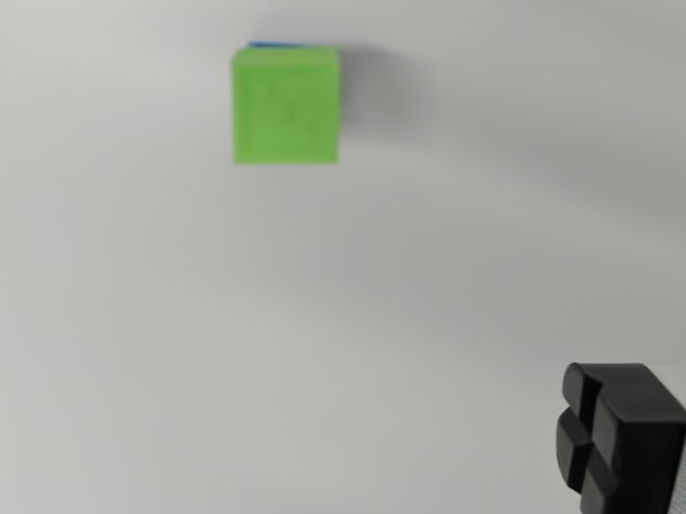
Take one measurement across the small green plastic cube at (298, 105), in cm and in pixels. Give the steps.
Real size ≈ 5.3 cm
Edge pixels: (233, 105), (339, 105)
Size in pixels = 339 − 233 = 106 px
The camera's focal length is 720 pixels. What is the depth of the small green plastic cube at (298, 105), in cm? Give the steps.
Distance from the camera = focal length × real size ÷ size in pixels = 720 × 5.3 ÷ 106 = 36.0 cm
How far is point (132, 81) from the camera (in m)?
0.459
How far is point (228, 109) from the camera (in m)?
0.464
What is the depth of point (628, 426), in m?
0.096
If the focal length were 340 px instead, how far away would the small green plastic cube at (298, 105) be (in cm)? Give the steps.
Distance from the camera = focal length × real size ÷ size in pixels = 340 × 5.3 ÷ 106 = 17.0 cm
